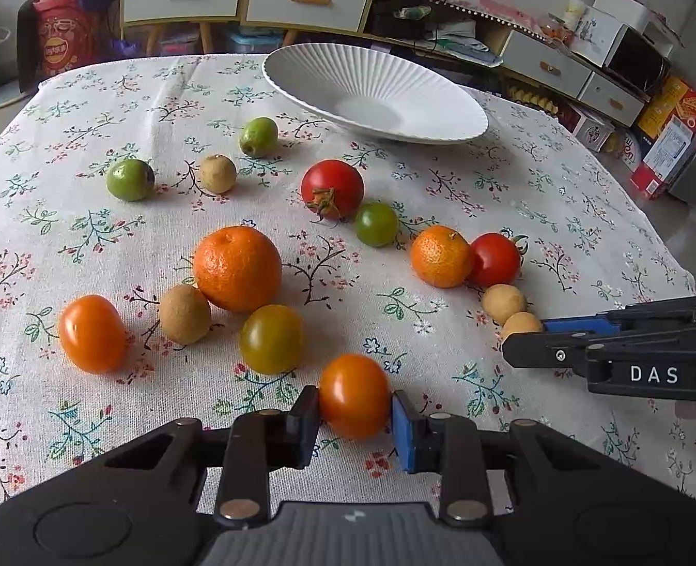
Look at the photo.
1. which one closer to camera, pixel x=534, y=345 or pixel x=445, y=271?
pixel x=534, y=345
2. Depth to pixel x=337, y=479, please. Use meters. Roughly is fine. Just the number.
0.14
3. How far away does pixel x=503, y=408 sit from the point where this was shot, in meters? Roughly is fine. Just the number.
0.18
